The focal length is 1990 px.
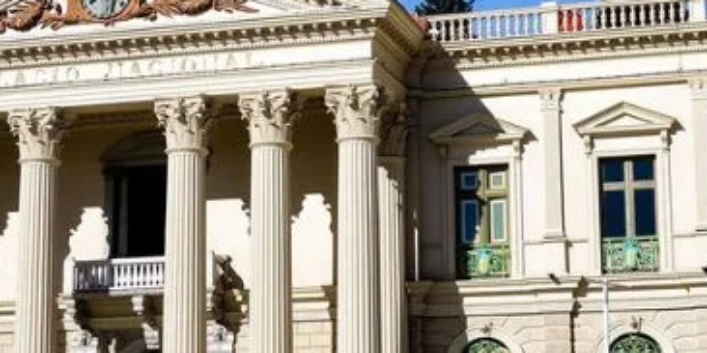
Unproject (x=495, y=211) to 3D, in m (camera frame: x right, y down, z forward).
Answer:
(2.95, 0.72, 41.72)

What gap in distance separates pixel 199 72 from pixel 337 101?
3.03 m

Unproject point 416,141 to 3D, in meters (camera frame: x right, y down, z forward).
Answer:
(1.31, -0.73, 41.93)

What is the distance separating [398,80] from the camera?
137 feet

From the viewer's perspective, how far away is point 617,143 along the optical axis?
4107 centimetres

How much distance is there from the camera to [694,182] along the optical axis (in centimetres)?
4040

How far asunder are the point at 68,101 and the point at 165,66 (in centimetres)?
219

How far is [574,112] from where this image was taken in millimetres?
41391

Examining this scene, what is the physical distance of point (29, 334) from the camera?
132 feet

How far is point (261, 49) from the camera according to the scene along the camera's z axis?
40.1 metres

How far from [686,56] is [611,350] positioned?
6.14 meters

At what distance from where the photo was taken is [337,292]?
4055 cm

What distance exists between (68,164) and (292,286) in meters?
6.25

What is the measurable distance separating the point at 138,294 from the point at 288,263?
4083mm

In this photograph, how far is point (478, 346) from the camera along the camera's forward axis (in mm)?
41242

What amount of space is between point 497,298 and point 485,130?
3503 mm

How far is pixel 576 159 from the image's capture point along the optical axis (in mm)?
41188

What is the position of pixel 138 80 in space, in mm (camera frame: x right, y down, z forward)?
(-4409, -1978, 40647)
